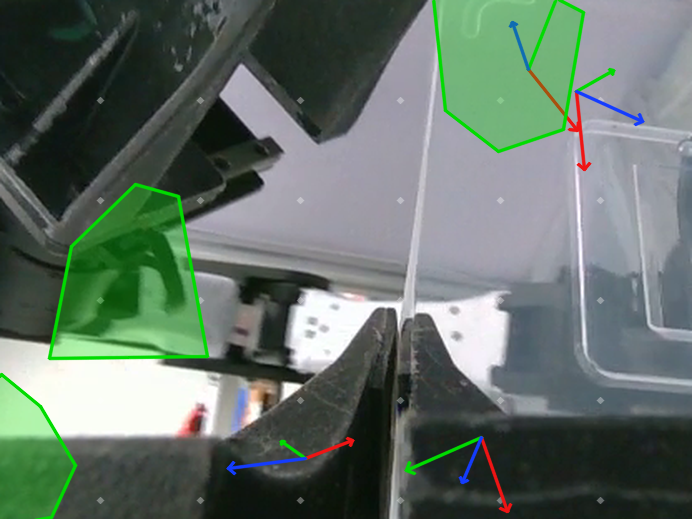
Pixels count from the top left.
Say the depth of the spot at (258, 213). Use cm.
The depth is 74.9 cm.
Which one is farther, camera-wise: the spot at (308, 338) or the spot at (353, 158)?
The spot at (353, 158) is more distant.
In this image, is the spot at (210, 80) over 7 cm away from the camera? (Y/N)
Y.
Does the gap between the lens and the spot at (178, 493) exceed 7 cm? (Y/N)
N.
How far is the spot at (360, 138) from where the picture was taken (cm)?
The spot at (360, 138) sits about 64.7 cm away.
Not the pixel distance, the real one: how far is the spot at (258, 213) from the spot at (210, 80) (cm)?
The distance is about 60.4 cm.
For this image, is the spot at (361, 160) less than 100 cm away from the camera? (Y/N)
Y.
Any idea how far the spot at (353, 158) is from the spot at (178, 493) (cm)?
approx 64.5 cm
